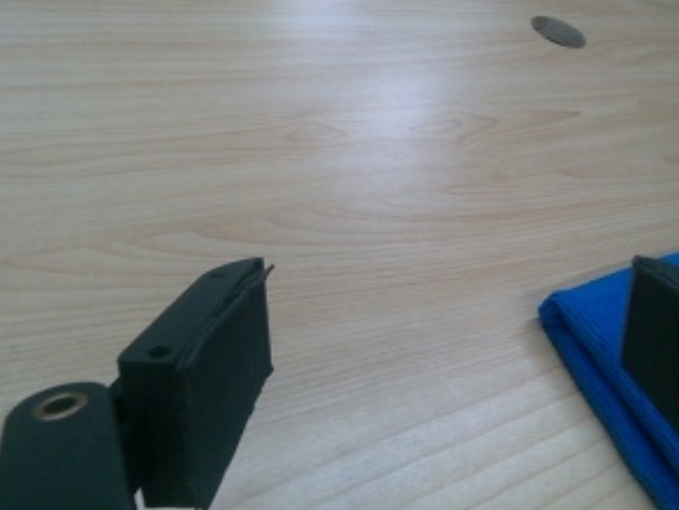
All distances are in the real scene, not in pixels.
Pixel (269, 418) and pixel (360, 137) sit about sixteen centimetres from each other.
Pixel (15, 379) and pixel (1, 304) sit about three centimetres from each other.
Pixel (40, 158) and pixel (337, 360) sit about fifteen centimetres from each other.
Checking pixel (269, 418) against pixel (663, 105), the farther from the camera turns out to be pixel (663, 105).
